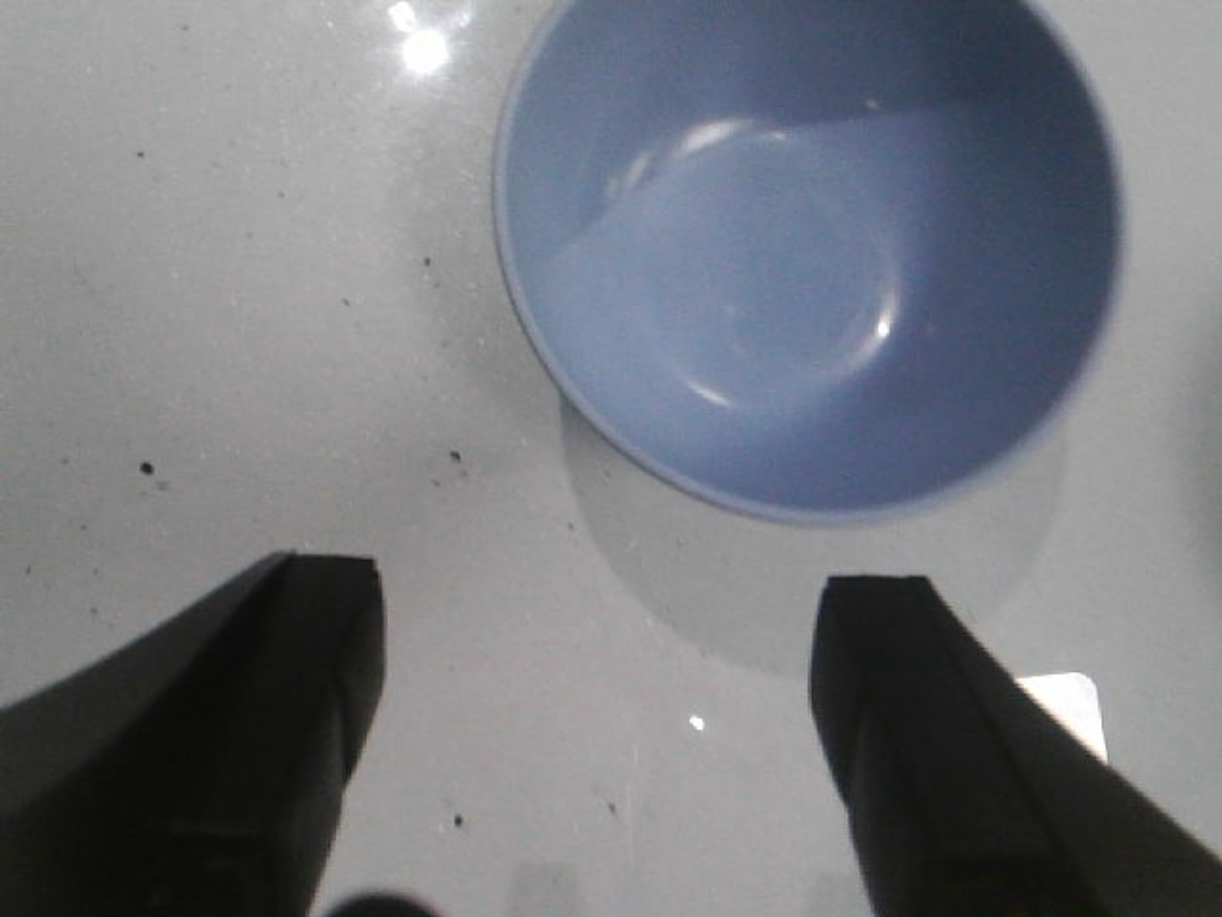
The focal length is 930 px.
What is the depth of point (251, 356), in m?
0.250
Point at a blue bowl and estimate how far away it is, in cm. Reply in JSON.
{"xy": [808, 234], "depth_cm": 25.5}
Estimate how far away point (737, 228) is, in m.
0.253
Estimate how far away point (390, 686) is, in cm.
23.9
